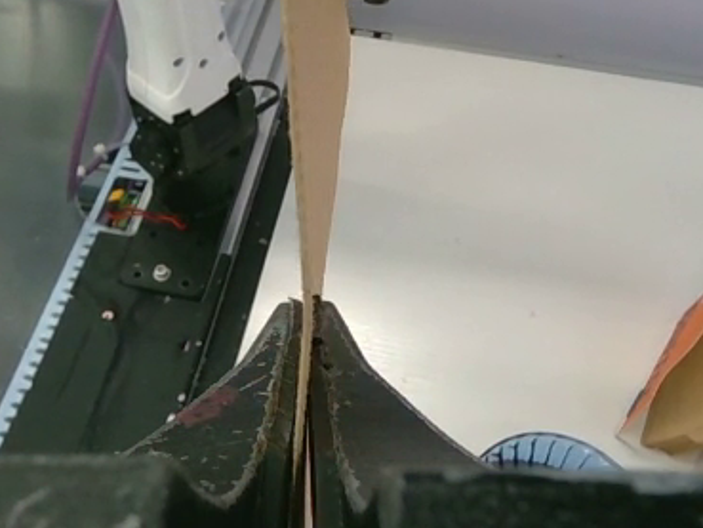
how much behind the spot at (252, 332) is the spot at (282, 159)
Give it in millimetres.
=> ~98 mm
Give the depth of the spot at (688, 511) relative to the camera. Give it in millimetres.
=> ~34 mm
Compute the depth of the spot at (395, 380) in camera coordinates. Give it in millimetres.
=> ~566 mm
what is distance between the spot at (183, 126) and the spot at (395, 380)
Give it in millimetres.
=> ~241 mm
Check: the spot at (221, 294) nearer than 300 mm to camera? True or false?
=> false
